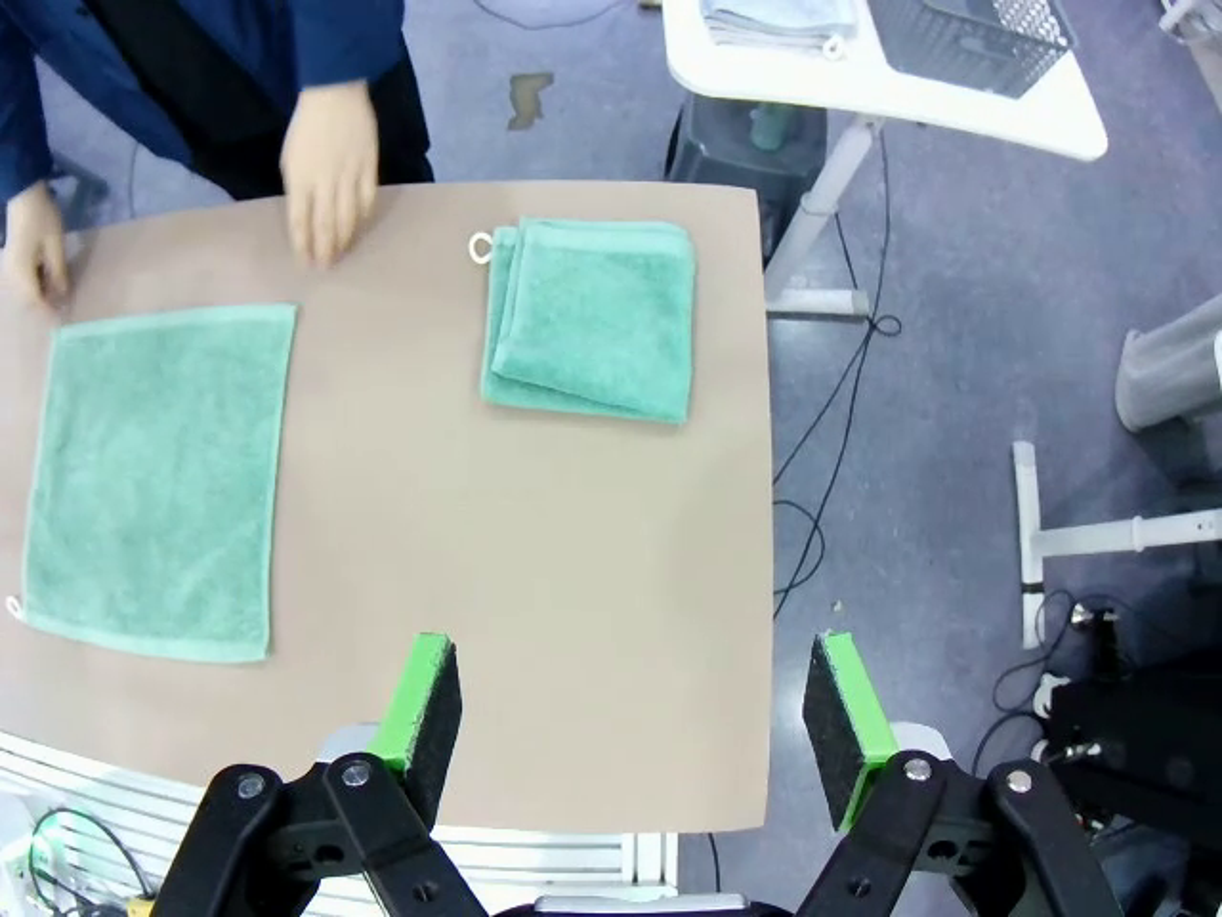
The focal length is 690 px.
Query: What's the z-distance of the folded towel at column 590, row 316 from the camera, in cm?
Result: 58.9 cm, roughly.
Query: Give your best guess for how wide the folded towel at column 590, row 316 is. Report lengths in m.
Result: 0.184 m wide.
